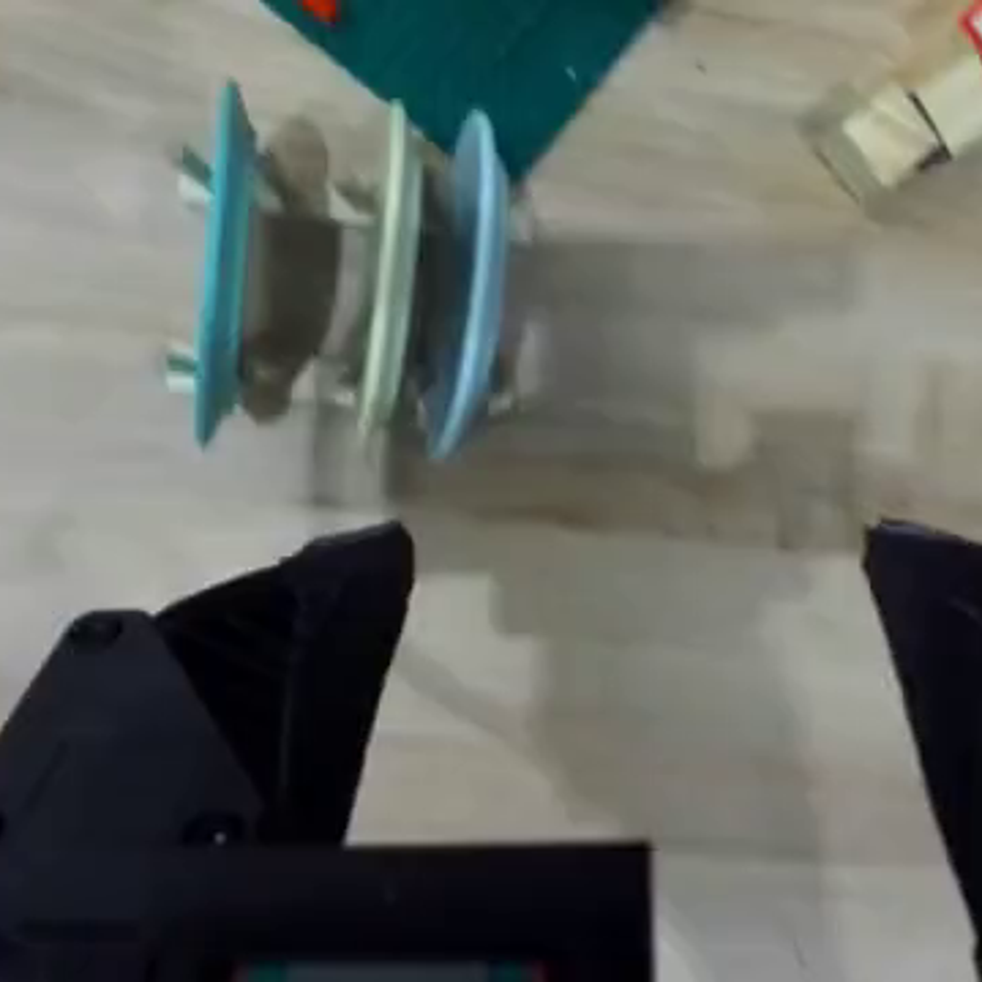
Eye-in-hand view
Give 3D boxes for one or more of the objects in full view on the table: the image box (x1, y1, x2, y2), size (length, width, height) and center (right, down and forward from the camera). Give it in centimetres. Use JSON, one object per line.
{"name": "wooden letter block", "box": [810, 82, 944, 202], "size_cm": [3.9, 3.4, 3.1], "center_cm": [15.0, -13.8, 37.9]}

